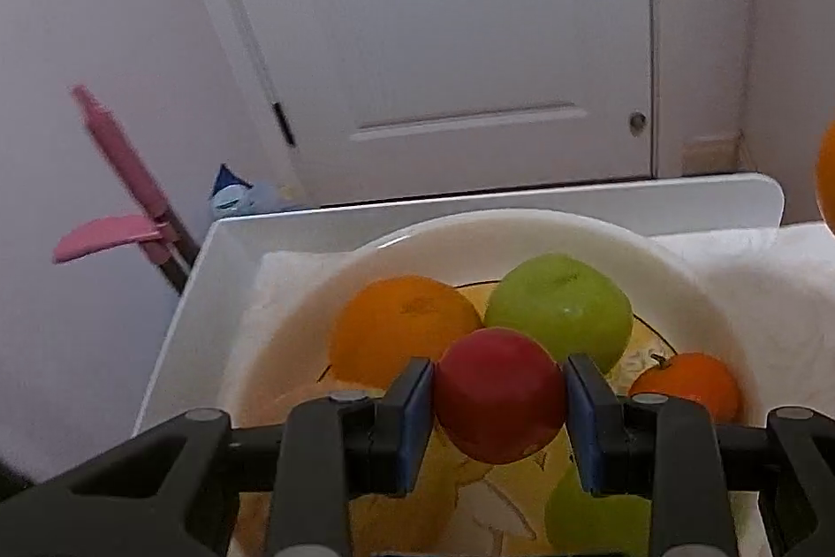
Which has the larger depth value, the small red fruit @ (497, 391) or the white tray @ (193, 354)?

the white tray

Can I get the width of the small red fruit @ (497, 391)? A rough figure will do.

about 29 mm

